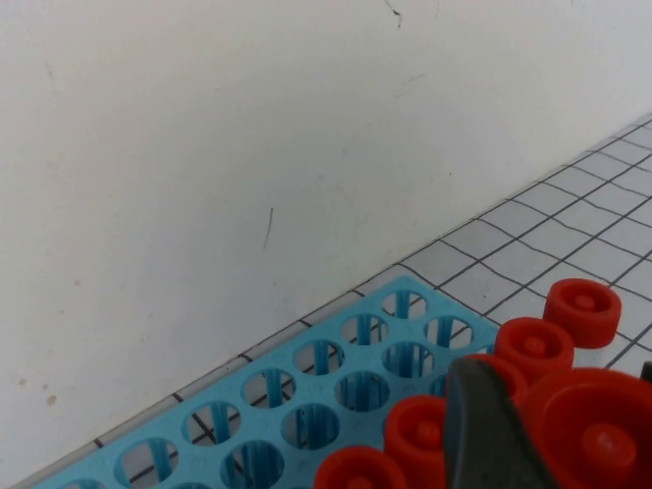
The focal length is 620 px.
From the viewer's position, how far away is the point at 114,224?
0.303m

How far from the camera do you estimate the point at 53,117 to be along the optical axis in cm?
26.4

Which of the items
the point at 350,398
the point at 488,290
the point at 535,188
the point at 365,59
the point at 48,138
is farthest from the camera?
the point at 535,188

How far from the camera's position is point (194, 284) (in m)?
0.352

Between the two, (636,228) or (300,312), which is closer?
(300,312)

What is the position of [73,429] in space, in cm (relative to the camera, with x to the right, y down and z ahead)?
(-13.5, 9.5, 33.2)

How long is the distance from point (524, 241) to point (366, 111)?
0.185 meters

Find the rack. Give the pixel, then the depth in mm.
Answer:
(307, 398), 288 mm

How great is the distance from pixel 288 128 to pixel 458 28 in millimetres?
143

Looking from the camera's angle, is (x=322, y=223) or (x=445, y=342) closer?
(x=445, y=342)

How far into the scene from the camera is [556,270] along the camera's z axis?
456mm

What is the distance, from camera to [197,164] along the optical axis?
32.0cm

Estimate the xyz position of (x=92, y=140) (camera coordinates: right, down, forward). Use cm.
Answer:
(-10.5, -5.0, 27.8)

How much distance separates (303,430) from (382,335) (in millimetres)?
73

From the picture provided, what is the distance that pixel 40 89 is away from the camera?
0.842ft

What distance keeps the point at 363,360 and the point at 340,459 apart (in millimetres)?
114

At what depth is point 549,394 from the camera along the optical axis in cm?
11.5

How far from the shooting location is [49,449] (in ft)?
1.066
